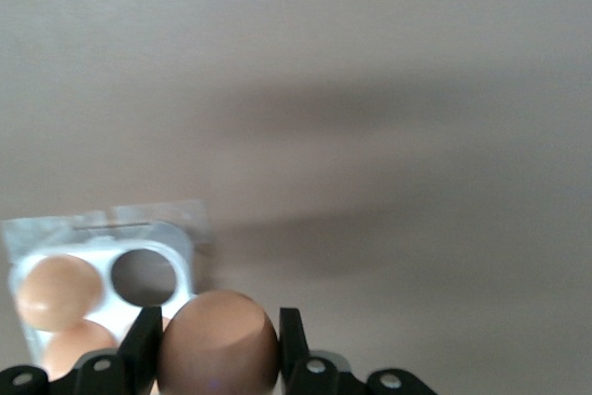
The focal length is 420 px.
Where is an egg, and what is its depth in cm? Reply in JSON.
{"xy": [60, 289], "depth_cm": 21.8}
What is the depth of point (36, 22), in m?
0.228
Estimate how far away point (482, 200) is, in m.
0.259
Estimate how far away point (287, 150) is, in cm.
25.0
